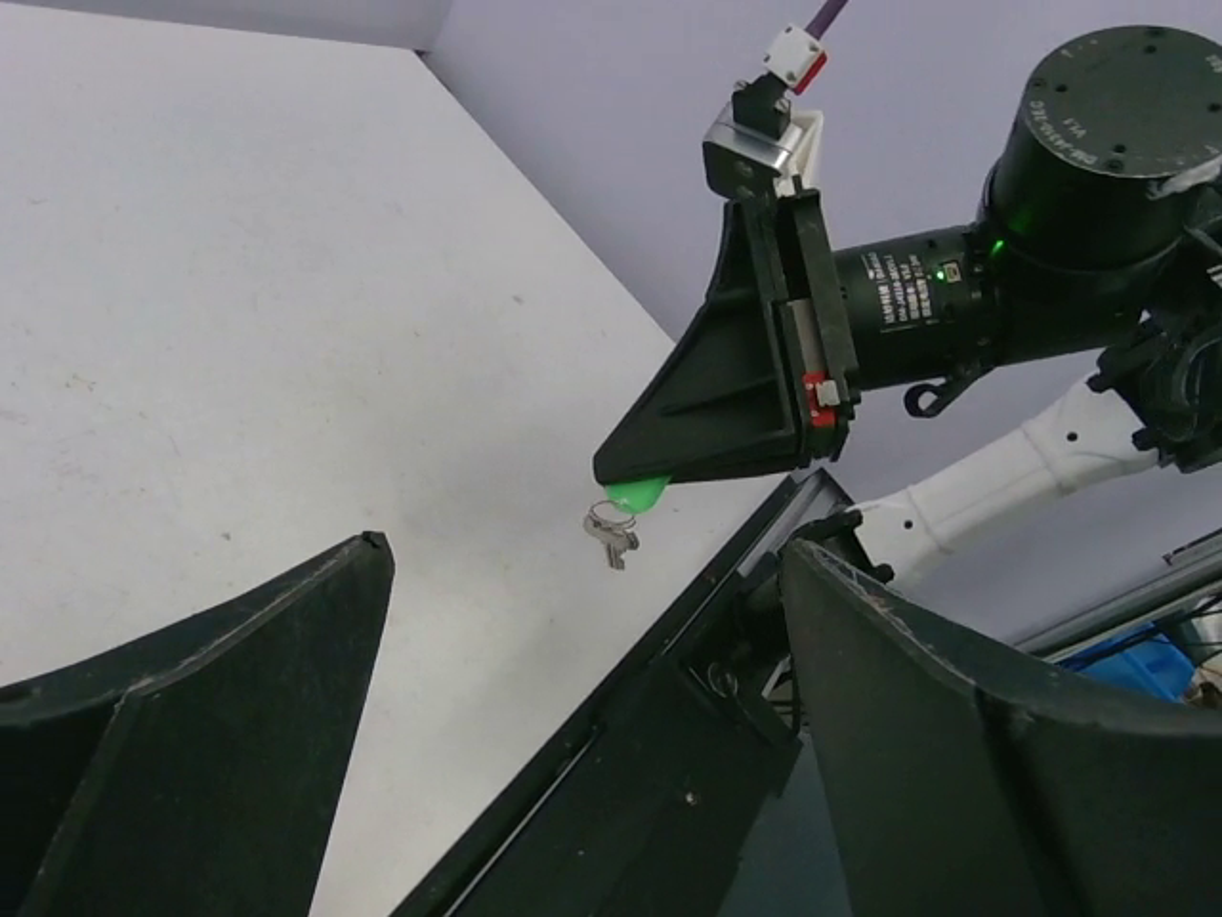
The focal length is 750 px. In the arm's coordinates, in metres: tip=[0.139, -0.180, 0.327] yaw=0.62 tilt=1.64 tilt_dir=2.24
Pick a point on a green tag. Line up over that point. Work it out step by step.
Green tag: pixel (634, 497)
Spot straight below the gripper: (200, 894)
Gap right in the picture ≈ 0.067 m
Gap up in the picture ≈ 0.102 m
Picture right, in the arm's axes = (cos(yaw), sin(yaw)) = (cos(0.62), sin(0.62)) = (0.814, 0.581)
Picture up, in the arm's axes = (-sin(yaw), cos(yaw)) = (-0.581, 0.814)
Move = gap right * picture right + gap up * picture up = 0.067 * (0.814, 0.581) + 0.102 * (-0.581, 0.814) = (-0.005, 0.122) m
Target = tip + move = (0.139, -0.180) + (-0.005, 0.122) = (0.134, -0.058) m
Length of the move = sqrt((-0.005)^2 + 0.122^2) = 0.122 m
Lined up already (within 0.02 m)? 0.122 >= 0.02, so no
